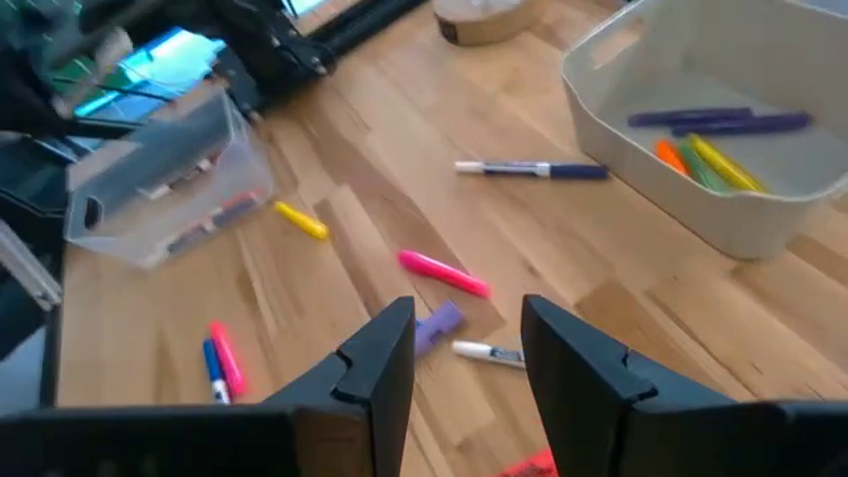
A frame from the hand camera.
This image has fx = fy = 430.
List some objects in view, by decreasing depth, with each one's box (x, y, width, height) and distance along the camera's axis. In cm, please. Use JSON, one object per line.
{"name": "clear plastic container", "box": [65, 86, 208, 182], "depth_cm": 54.9}
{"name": "yellow highlighter", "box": [274, 201, 55, 39], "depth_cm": 42.5}
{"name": "blue and white marker", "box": [454, 162, 156, 18], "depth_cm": 37.6}
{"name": "blue and white marker", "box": [203, 339, 28, 65], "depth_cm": 36.4}
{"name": "red object", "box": [209, 322, 37, 74], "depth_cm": 36.1}
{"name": "pink highlighter", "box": [398, 249, 92, 49], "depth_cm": 36.1}
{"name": "purple marker", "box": [628, 107, 125, 20], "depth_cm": 33.9}
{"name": "orange highlighter", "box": [655, 139, 34, 37], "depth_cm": 33.9}
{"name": "green highlighter", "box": [677, 140, 56, 52], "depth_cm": 32.4}
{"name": "purple marker", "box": [415, 301, 47, 55], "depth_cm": 32.0}
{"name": "beige plastic bin", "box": [562, 0, 286, 258], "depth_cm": 31.8}
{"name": "purple marker", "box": [672, 113, 140, 23], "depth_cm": 31.5}
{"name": "yellow highlighter", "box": [688, 134, 79, 58], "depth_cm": 30.7}
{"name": "white marker", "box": [452, 341, 73, 27], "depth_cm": 30.4}

